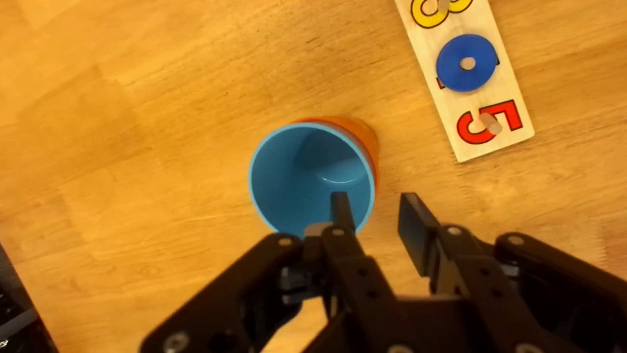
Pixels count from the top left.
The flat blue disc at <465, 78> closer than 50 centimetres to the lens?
yes
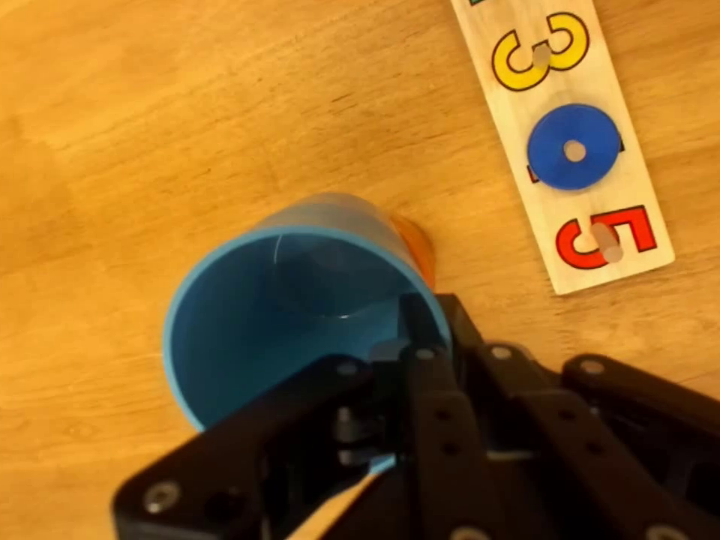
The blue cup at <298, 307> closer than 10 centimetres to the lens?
no
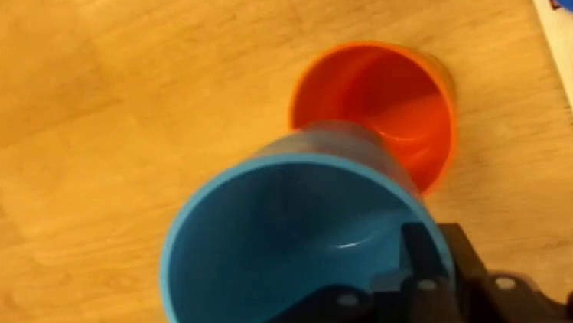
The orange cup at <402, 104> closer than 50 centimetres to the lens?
yes
